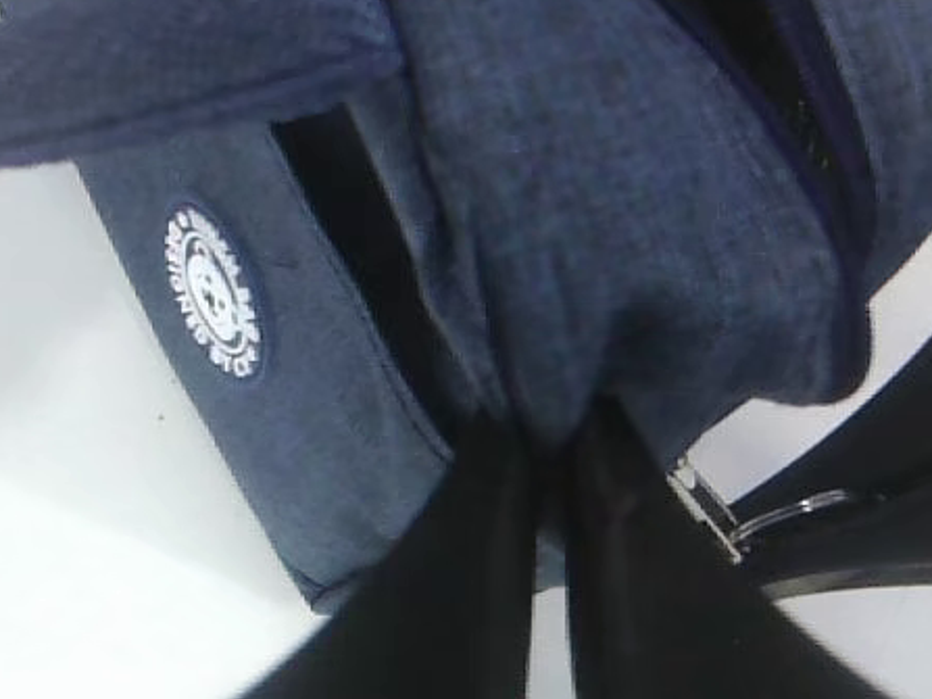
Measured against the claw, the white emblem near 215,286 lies left.
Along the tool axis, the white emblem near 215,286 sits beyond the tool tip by 0.024 m.
